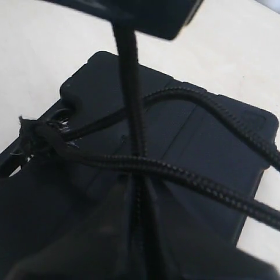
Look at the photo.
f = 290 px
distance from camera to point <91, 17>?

approximately 18.7in

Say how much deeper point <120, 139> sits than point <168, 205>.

approximately 6.5in

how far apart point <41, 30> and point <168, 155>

approximately 13.4in

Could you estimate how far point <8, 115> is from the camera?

approximately 13.8in

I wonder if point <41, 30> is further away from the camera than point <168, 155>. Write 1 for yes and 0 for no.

1

